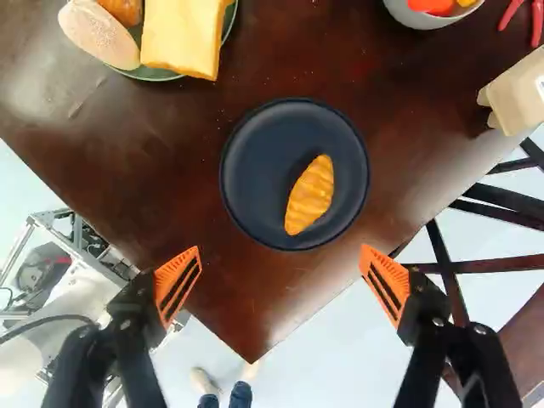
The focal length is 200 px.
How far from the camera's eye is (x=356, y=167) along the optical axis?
353 mm

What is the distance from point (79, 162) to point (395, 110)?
0.56 metres

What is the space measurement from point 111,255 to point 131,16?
0.72 meters

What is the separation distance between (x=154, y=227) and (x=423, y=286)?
0.40m

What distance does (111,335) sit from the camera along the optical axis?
0.327 ft

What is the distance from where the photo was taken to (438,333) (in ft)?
0.33

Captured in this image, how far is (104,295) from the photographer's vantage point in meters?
0.59

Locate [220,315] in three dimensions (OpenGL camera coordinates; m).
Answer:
(-0.121, -0.212, -0.408)

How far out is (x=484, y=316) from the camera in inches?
50.53

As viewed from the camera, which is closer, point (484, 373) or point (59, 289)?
point (484, 373)

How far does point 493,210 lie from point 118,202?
2.608 feet

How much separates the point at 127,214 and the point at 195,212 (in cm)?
12.1

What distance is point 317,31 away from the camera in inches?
12.62

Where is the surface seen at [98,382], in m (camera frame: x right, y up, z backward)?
(-0.091, -0.086, -0.096)

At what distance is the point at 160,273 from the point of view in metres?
0.14

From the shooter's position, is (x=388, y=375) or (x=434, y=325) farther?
(x=388, y=375)

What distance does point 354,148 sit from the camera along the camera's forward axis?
0.34 metres

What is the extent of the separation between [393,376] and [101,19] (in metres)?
2.02

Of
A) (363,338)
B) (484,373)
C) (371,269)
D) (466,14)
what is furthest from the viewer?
(363,338)

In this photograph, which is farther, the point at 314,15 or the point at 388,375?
the point at 388,375

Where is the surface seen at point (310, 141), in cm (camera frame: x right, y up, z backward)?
(5.2, 12.0, -34.7)

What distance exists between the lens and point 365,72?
33.4 centimetres

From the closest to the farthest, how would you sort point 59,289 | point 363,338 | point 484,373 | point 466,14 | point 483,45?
1. point 484,373
2. point 466,14
3. point 483,45
4. point 59,289
5. point 363,338
